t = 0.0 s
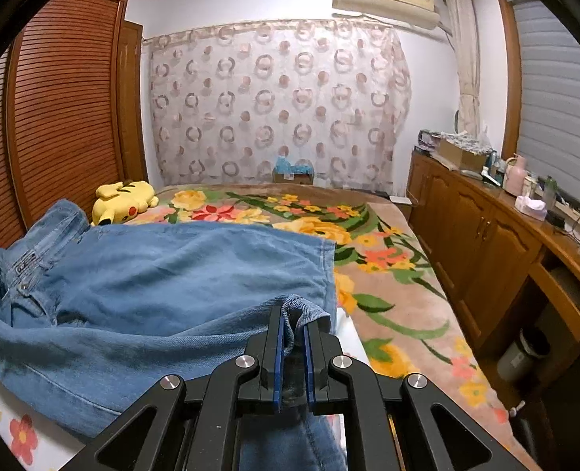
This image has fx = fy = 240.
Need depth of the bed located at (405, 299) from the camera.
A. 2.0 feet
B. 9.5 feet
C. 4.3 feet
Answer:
A.
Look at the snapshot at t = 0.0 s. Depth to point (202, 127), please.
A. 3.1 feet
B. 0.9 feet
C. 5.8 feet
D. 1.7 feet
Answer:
C.
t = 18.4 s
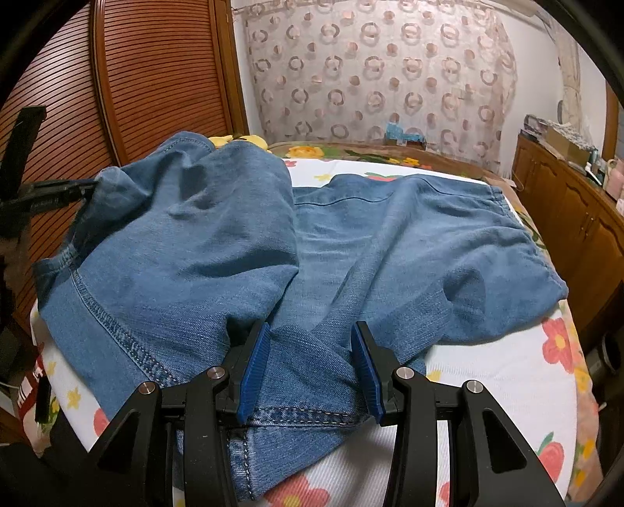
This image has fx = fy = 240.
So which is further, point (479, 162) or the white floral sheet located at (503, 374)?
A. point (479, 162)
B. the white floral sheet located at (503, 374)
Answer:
A.
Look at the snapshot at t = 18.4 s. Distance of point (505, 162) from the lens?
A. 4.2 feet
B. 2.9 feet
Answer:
A.
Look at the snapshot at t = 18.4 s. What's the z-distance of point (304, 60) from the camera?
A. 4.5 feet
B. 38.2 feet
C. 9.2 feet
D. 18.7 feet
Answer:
A.
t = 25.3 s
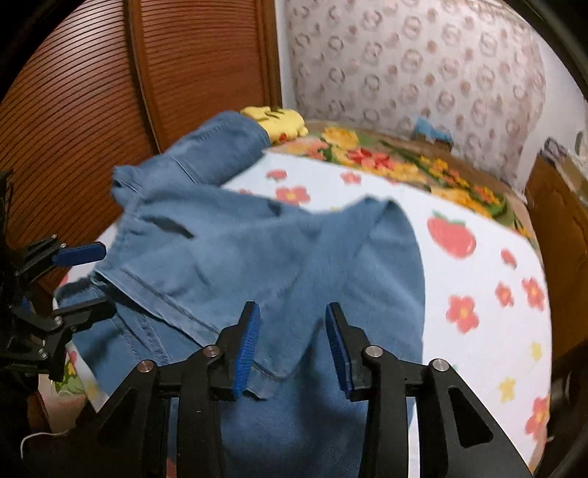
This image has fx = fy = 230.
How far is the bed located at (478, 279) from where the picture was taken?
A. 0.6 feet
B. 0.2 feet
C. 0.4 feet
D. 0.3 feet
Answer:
A.
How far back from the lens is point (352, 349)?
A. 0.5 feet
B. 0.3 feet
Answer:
B.
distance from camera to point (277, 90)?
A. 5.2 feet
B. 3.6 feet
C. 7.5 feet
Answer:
B.
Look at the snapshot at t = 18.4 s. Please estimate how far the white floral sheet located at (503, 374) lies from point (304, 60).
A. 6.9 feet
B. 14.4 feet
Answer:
A.
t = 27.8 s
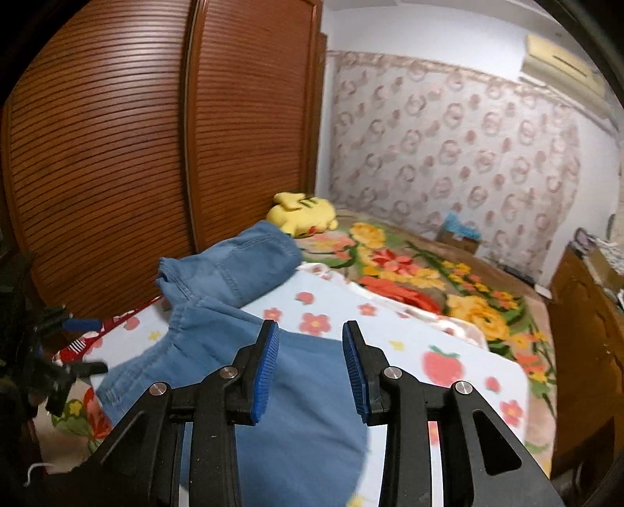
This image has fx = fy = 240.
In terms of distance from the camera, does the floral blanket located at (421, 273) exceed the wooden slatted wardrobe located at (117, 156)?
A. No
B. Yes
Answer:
B.
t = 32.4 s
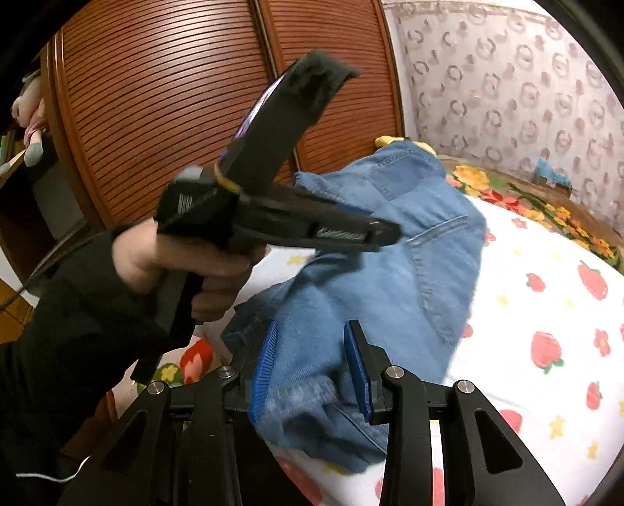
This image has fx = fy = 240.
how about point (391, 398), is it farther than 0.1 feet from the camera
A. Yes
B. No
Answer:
A.
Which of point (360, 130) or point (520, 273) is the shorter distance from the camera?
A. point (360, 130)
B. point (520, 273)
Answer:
B.
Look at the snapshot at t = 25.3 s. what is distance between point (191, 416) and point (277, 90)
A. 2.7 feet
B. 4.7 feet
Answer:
B.
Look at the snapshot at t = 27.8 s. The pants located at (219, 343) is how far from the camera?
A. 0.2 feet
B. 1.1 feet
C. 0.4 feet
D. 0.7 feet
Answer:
B.
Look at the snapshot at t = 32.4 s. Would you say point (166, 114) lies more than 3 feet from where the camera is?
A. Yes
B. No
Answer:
B.
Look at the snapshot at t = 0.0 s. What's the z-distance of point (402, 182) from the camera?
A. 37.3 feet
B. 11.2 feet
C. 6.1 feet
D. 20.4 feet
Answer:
C.
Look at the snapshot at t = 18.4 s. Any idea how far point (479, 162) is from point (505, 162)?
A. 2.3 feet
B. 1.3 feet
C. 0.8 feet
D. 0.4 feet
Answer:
C.
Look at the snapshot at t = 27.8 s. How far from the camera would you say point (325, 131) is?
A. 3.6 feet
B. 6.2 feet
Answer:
B.
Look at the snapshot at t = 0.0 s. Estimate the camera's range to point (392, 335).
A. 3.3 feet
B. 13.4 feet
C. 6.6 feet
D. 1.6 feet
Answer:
D.
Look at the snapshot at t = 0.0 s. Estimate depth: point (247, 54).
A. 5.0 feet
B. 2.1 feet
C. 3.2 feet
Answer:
A.
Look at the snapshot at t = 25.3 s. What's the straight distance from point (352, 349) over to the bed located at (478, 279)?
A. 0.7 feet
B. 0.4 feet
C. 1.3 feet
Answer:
A.
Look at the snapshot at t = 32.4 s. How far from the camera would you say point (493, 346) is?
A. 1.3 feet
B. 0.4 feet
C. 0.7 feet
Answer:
C.
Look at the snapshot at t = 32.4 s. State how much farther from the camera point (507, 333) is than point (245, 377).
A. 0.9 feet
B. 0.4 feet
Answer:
B.
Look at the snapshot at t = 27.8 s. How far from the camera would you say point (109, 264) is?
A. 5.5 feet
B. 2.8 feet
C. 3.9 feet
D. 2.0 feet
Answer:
D.
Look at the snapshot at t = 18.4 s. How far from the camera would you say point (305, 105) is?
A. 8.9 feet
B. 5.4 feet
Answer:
B.
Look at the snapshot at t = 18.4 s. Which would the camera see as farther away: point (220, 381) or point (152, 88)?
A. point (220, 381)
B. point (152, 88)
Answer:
B.
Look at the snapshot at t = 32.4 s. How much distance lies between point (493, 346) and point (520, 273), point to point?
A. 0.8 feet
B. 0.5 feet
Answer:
B.
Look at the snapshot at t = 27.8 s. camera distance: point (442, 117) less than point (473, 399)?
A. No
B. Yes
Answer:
A.
